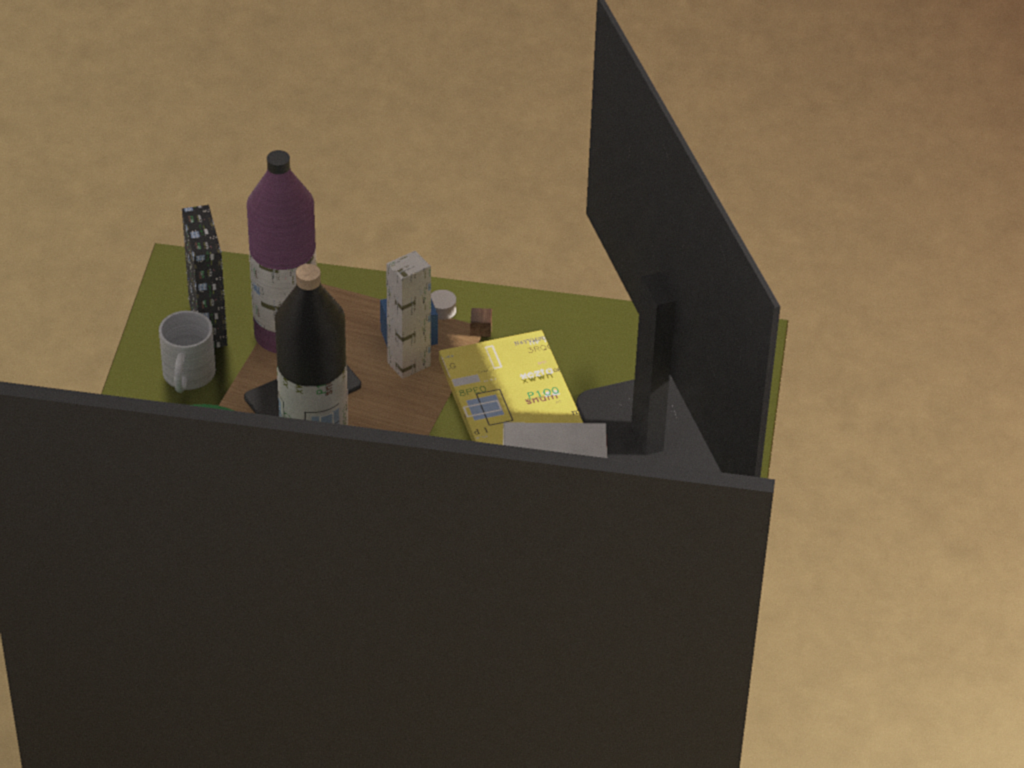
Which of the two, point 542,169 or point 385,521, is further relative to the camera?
point 542,169

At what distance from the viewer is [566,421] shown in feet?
12.665

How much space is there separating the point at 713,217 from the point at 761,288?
14.7 centimetres

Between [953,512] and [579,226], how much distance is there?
913 mm

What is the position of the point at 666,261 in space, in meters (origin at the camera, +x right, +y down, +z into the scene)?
(0.192, -0.152, 3.654)

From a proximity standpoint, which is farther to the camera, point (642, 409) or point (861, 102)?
point (861, 102)

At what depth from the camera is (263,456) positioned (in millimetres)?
3285

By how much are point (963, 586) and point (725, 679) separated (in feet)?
4.503

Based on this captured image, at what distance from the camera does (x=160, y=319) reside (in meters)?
4.008

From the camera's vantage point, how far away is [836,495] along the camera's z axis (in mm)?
4855

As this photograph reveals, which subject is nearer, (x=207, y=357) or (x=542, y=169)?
(x=207, y=357)

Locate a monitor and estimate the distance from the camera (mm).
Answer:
(673, 284), 3647 mm

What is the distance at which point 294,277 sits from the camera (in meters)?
3.867

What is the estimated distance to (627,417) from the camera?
388.1 cm

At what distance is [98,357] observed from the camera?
504.7cm

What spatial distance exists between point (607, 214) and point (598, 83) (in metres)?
0.185

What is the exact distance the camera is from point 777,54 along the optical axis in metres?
5.667

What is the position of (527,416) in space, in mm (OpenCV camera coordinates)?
(20, 43, 3865)
